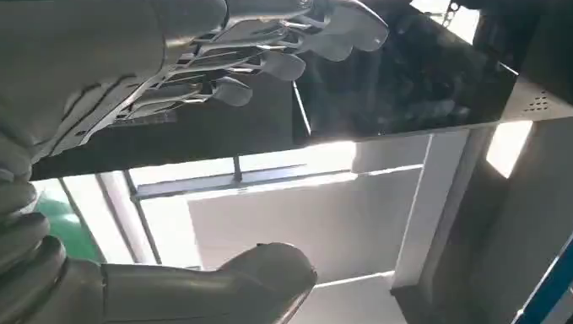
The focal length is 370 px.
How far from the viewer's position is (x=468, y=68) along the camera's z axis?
36.4 centimetres

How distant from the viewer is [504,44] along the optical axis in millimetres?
355

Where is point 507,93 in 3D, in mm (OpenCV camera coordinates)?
(234, -73, 393)

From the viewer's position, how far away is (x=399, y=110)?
375 mm

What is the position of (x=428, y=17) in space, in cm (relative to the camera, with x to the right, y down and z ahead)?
(12.3, -12.6, 32.2)

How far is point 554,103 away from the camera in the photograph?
0.41m

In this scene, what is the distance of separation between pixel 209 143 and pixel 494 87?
29.7 cm

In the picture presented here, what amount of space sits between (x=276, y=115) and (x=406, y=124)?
0.467ft

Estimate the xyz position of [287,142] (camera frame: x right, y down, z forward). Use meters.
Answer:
(0.000, -0.019, 0.358)

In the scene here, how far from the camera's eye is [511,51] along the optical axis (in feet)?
1.19

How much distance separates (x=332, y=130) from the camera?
36.9cm

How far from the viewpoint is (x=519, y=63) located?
372mm

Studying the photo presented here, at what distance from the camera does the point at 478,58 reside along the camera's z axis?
359mm

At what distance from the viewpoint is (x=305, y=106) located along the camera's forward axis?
34.5 cm
